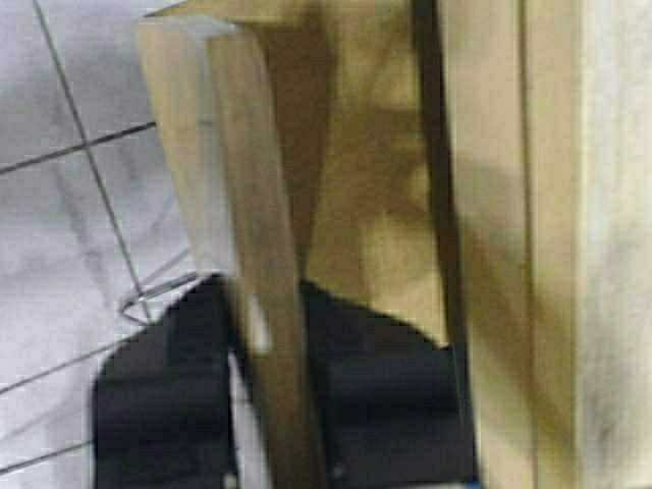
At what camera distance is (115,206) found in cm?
89.1

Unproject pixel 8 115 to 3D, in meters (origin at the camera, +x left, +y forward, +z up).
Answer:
(0.376, 0.796, 0.177)

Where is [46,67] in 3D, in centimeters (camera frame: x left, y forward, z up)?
(33.2, 79.7, 23.3)

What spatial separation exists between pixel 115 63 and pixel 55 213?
203 millimetres

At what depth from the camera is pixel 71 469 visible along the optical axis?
0.99 m

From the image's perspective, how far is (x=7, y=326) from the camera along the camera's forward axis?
34.57 inches

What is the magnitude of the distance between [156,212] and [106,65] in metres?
0.20

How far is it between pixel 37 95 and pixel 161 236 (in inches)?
9.41

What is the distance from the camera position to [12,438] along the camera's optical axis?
929 millimetres

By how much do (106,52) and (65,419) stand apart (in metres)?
0.51

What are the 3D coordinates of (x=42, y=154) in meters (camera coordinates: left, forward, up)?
(0.349, 0.826, 0.136)

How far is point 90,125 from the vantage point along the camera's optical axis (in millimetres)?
840

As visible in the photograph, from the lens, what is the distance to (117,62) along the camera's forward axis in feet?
2.72

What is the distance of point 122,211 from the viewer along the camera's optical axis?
0.90m

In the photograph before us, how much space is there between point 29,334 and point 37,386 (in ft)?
0.26

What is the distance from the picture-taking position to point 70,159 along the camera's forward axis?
84.4 cm

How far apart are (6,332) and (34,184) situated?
0.656 feet

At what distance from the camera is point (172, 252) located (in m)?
0.95
